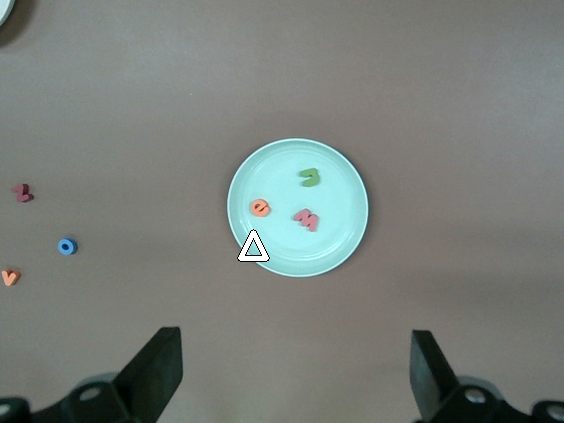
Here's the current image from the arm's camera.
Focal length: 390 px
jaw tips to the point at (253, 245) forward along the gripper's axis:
40.7 centimeters
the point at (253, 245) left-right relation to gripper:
left
